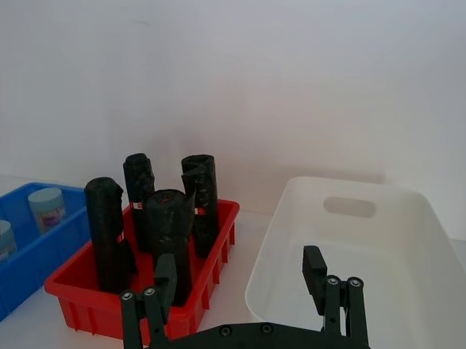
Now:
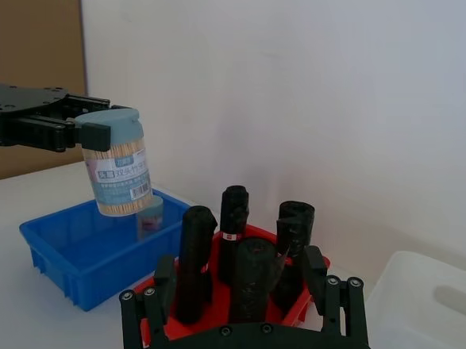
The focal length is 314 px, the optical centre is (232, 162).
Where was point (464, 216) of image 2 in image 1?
[334, 137]
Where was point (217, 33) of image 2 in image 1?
[81, 4]
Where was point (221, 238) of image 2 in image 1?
[132, 209]
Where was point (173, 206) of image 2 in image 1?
[75, 195]
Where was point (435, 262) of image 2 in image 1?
[319, 179]
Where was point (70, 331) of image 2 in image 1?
out of view
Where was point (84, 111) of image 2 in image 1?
out of view
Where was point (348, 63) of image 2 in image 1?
[217, 19]
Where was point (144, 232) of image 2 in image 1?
[46, 227]
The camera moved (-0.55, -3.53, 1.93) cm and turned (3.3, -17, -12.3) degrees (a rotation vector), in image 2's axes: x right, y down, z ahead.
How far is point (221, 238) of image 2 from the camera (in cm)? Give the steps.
In image 1: (132, 209)
Lens distortion: small
Without the rotation = (132, 209) rotated by (-3.3, 17, 12.3) degrees = (218, 213)
Parallax in y = 213 - 238 = -25 px
Pixels from centre = 213 - 162 = 51 px
Depth = (focal length * move down - pixels from centre * move ahead) / parallax = (314 * (-3.53) - 51 * 1.93) / (-25) = (-1108.42 - 98.43) / (-25) = -1206.85 / (-25) = 48.3 cm
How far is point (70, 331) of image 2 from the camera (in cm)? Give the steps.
In image 1: out of view, so can't triangulate
Depth by eye ≈ 39.6 cm
